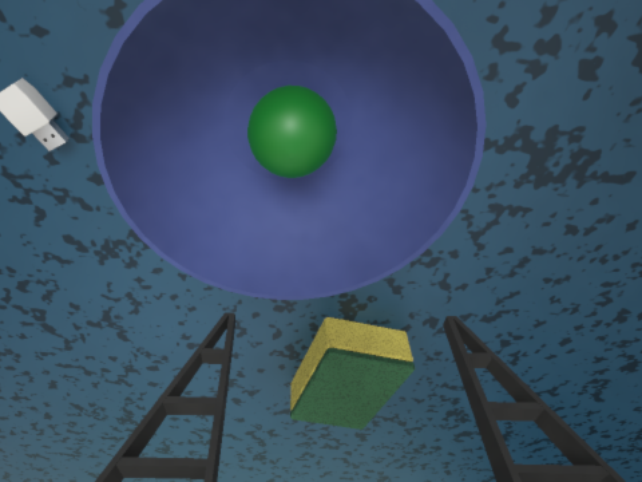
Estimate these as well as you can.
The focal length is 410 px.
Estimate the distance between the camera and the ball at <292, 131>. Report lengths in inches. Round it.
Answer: 6 inches.
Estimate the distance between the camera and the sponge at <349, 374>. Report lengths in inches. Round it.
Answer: 12 inches.
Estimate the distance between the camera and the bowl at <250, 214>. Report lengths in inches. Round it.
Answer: 9 inches.
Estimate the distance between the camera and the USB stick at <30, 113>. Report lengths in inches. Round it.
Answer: 7 inches.
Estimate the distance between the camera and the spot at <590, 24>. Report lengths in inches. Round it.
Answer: 7 inches.
